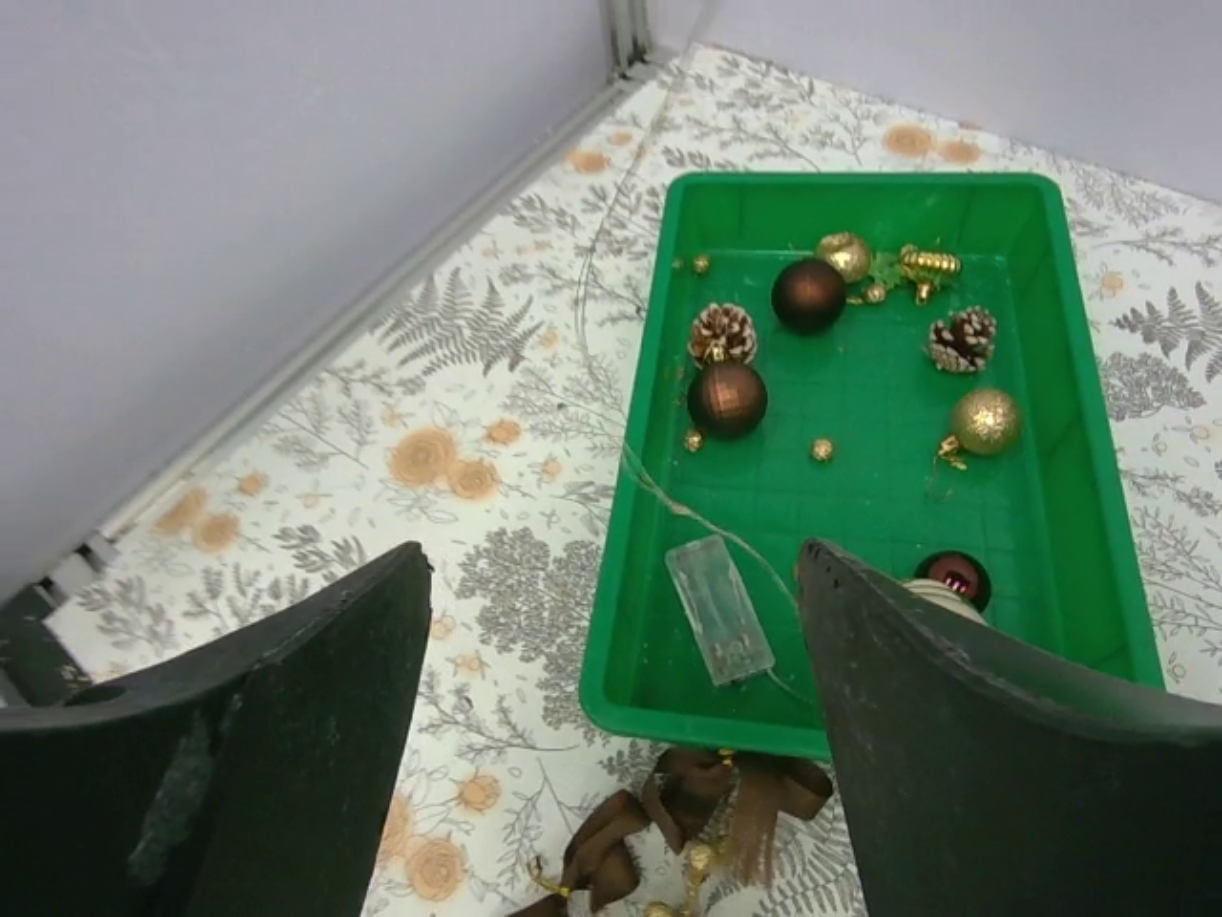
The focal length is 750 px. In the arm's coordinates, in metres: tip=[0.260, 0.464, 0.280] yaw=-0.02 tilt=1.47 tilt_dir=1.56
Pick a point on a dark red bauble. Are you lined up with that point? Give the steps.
Dark red bauble: pixel (953, 574)
Going straight down, the gripper lands at: (697, 802)
Gap right in the picture ~ 0.136 m
Gap up in the picture ~ 0.097 m
Picture right, in the arm's axes = (cos(yaw), sin(yaw)) = (cos(-0.02), sin(-0.02)) = (1.000, -0.020)
Picture up, in the arm's axes = (-sin(yaw), cos(yaw)) = (0.020, 1.000)
Move = gap right * picture right + gap up * picture up = 0.136 * (1.000, -0.020) + 0.097 * (0.020, 1.000) = (0.138, 0.094) m
Goal = tip + move = (0.260, 0.464) + (0.138, 0.094) = (0.398, 0.558) m
Distance to move = sqrt(0.138**2 + 0.094**2) = 0.167 m
Lined up (within 0.02 m)? 0.167 >= 0.02, so no
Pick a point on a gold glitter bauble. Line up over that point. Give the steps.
Gold glitter bauble: pixel (986, 421)
Going straight down, the gripper lands at: (697, 802)
Gap right in the picture ~ 0.175 m
Gap up in the picture ~ 0.187 m
Picture right, in the arm's axes = (cos(yaw), sin(yaw)) = (cos(-0.02), sin(-0.02)) = (1.000, -0.020)
Picture up, in the arm's axes = (-sin(yaw), cos(yaw)) = (0.020, 1.000)
Move = gap right * picture right + gap up * picture up = 0.175 * (1.000, -0.020) + 0.187 * (0.020, 1.000) = (0.179, 0.183) m
Goal = tip + move = (0.260, 0.464) + (0.179, 0.183) = (0.439, 0.647) m
Distance to move = sqrt(0.179**2 + 0.183**2) = 0.256 m
Lined up already (within 0.02 m)? 0.256 >= 0.02, so no
